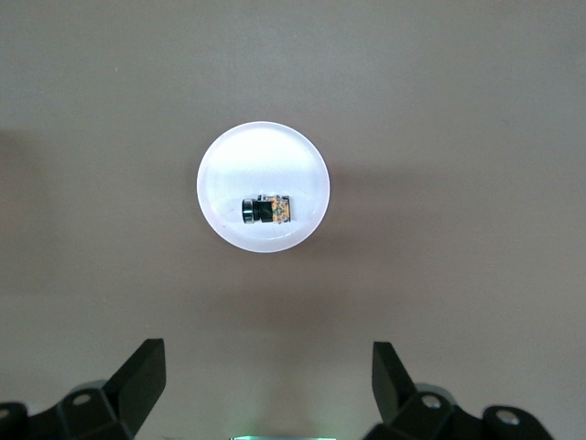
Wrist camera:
(1) With the point at (373, 38) as zero, what's the depth of the point at (443, 364)?
[a] 0.133 meters
[b] 0.225 meters
[c] 0.078 meters
[d] 0.382 meters
Solution: a
(2) What depth would a depth sensor at the camera report for the point at (227, 303)?
[a] 0.831 meters
[b] 1.823 meters
[c] 1.231 meters
[d] 0.561 meters
Solution: d
(3) What is the depth value of the point at (243, 255)?
[a] 1.024 meters
[b] 0.538 meters
Solution: b
(4) what depth is the point at (146, 47) at
[a] 0.267 meters
[b] 0.091 meters
[c] 0.458 meters
[d] 0.156 meters
Solution: c
(5) What's the camera depth reading for the point at (462, 159)?
[a] 0.324 meters
[b] 0.494 meters
Solution: b
(6) Depth reading at the point at (401, 194)?
[a] 1.087 meters
[b] 0.509 meters
[c] 4.953 meters
[d] 2.320 meters
Solution: b
